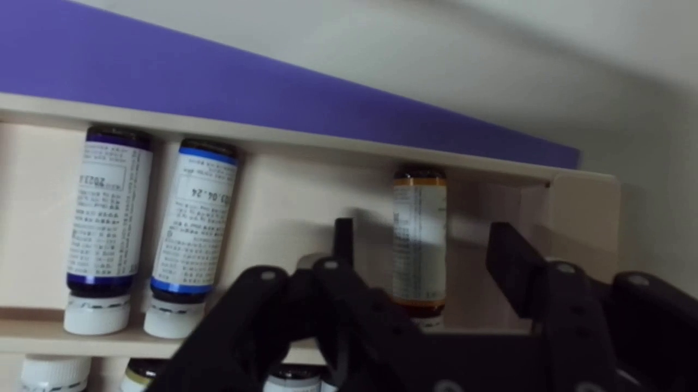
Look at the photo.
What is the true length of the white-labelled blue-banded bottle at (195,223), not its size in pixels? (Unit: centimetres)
Roughly 8.1 centimetres.
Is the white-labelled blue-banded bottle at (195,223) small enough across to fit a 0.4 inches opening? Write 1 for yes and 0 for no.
0
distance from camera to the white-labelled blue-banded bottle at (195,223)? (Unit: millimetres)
161 millimetres or so.
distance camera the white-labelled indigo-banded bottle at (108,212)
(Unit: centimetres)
Looks like 15.3 centimetres.
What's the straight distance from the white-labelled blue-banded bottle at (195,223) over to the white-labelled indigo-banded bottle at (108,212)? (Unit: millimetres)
It comes to 31 millimetres.
